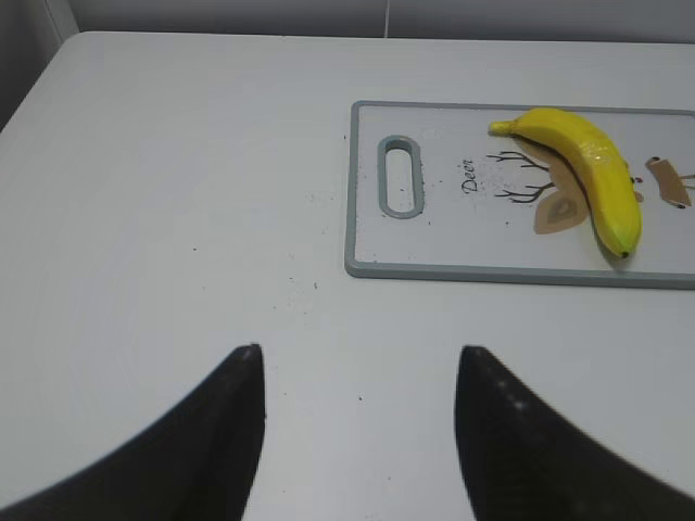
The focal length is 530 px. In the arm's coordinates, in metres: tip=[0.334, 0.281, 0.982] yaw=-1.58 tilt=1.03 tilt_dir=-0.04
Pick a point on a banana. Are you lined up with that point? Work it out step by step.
Banana: pixel (572, 136)
Going straight down, the gripper lands: below the image
Error right in the image ≈ 0.207 m
Error up in the image ≈ 0.329 m
Image right, in the arm's axes = (cos(yaw), sin(yaw)) = (cos(-1.58), sin(-1.58)) = (-0.009, -1.000)
Image up, in the arm's axes = (-sin(yaw), cos(yaw)) = (1.000, -0.009)
Move = error right × image right + error up × image up = 0.207 × (-0.009, -1.000) + 0.329 × (1.000, -0.009) = (0.327, -0.210) m
Target = tip + move = (0.334, 0.281) + (0.327, -0.210) = (0.661, 0.071) m
Distance to move = √(0.327² + (-0.210)²) = 0.389 m
Lined up (within 0.02 m)? 0.389 ≥ 0.02, so no
